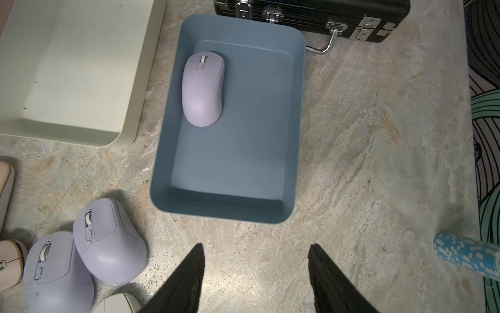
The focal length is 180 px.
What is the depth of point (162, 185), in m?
0.243
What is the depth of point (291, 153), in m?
0.262
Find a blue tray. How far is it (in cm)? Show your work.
Pixel: (224, 170)
Edges: (220, 217), (239, 19)
Apparent span = √((239 − 220)² + (217 − 19)²) = 199 px
True span ≈ 27.2 cm
Distance from the camera = focal length × true span / apparent span = 180 × 27.2 / 199 = 24.6 cm
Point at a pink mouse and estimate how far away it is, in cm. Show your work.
Pixel: (204, 68)
Edges: (182, 87), (221, 90)
Apparent span = √((221 − 182)² + (90 − 87)²) = 39 px
True span ≈ 5.6 cm
Distance from the camera = focal length × true span / apparent span = 180 × 5.6 / 39 = 25.8 cm
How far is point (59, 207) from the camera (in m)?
0.250
